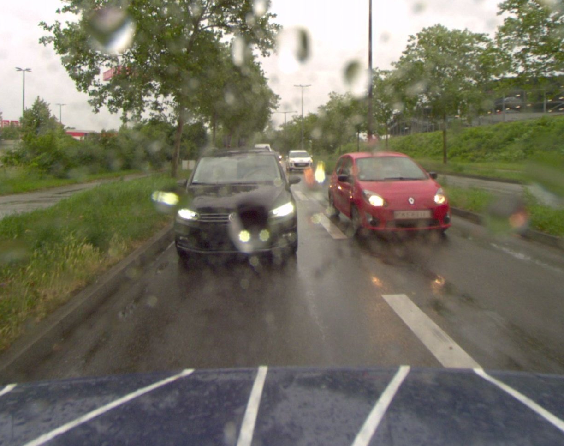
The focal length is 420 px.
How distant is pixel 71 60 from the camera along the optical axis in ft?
42.5

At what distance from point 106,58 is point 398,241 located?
15142 mm

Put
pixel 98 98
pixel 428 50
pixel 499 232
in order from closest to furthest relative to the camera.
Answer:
pixel 499 232, pixel 98 98, pixel 428 50

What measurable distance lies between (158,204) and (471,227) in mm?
7750

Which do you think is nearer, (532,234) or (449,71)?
(532,234)

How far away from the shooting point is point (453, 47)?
31.4 m

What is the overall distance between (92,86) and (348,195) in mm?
12816

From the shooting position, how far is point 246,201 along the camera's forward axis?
5873mm

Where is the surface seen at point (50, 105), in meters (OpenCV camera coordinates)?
(-19.88, -9.98, 33.91)

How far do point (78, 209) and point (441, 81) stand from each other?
2934cm

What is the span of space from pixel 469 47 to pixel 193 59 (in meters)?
21.9

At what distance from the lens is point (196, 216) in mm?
5777

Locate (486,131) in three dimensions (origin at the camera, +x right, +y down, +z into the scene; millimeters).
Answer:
(26965, -12192, 55676)

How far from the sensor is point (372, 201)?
733 centimetres

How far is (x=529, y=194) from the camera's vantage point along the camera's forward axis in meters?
9.77

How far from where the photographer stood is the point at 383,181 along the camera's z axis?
8948 millimetres

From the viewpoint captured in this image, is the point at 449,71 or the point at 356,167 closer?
the point at 356,167

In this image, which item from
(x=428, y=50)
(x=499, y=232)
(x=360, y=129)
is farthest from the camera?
(x=360, y=129)

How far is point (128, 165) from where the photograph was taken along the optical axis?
32.1 metres

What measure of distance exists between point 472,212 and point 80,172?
74.0 feet

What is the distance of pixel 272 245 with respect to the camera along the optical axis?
18.4ft

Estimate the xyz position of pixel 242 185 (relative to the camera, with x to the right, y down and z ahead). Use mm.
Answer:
(-839, -799, 8729)

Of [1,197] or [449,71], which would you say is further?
[449,71]
